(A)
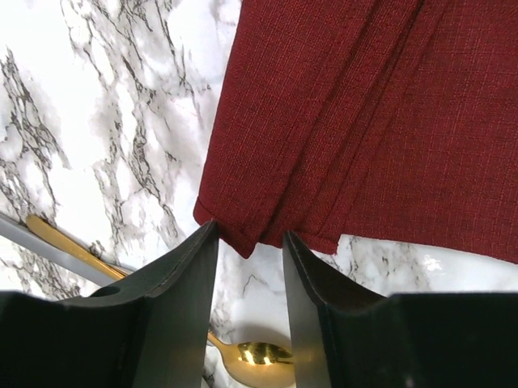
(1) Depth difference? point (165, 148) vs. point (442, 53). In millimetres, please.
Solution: approximately 43 mm
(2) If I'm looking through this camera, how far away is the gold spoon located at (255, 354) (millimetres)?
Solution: approximately 198 mm
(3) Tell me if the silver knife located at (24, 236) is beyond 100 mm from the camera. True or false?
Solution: true
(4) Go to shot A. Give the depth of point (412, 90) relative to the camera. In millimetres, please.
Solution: approximately 141 mm
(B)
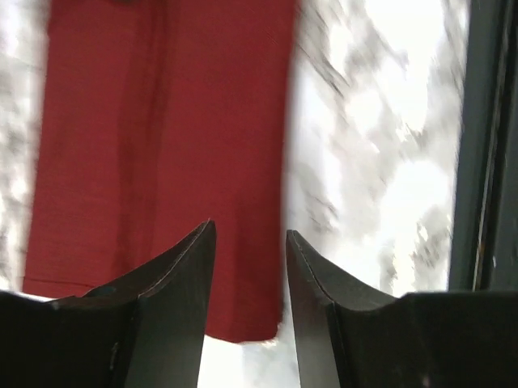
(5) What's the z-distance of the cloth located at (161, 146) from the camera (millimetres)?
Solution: approximately 195 mm
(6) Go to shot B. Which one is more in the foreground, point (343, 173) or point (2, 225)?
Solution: point (343, 173)
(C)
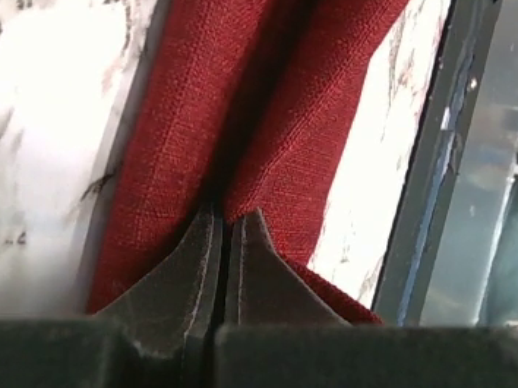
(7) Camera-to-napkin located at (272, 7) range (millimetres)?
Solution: approximately 142 mm
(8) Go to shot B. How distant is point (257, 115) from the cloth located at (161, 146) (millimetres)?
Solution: approximately 62 mm
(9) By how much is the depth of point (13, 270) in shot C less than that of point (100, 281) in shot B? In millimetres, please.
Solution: 99 mm
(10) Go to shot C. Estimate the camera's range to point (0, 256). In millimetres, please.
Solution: approximately 104 mm
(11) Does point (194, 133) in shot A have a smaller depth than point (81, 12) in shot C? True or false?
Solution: false
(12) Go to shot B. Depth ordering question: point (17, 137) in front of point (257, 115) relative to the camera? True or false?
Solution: false
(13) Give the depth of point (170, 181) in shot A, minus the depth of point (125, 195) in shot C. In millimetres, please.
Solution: 62 mm
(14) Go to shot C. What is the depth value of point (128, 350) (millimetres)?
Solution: approximately 42 mm
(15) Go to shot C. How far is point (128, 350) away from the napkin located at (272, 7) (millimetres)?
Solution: approximately 117 mm
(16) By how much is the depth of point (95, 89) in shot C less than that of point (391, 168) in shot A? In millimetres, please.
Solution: 38 mm
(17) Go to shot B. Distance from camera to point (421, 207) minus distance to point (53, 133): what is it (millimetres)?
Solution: approximately -34 mm
